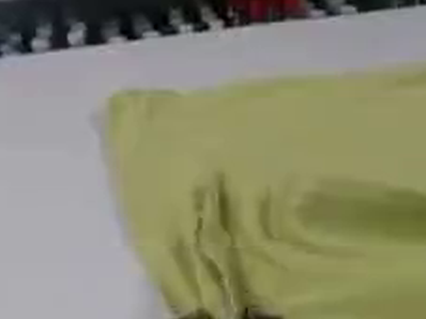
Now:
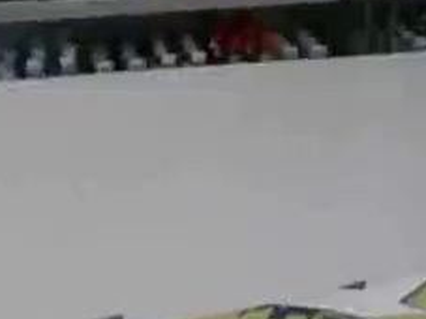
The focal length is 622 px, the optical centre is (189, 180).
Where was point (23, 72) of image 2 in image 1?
[29, 50]
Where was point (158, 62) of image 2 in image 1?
[174, 33]
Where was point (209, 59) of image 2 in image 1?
[227, 26]
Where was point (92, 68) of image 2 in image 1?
[103, 42]
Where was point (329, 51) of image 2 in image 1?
[359, 11]
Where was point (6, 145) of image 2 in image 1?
out of view
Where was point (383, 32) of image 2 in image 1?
out of view
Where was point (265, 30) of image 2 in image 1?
out of view
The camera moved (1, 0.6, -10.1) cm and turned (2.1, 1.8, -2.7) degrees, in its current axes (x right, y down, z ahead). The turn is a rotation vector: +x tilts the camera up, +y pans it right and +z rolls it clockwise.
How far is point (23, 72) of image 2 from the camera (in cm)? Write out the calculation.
In image 1: (29, 50)
Lens distortion: small
Corrected for the turn = (29, 50) rotated by (-2.1, -1.8, 2.7) degrees = (15, 65)
Parallax in x = 15 − 23 = -8 px, too small to triangulate
Estimated depth ≈ 137.3 cm
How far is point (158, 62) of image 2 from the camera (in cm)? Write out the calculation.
In image 1: (174, 33)
Lens distortion: small
Corrected for the turn = (174, 33) rotated by (-2.1, -1.8, 2.7) degrees = (161, 56)
Parallax in y = 56 − 62 = -6 px, too small to triangulate
Estimated depth ≈ 142.5 cm
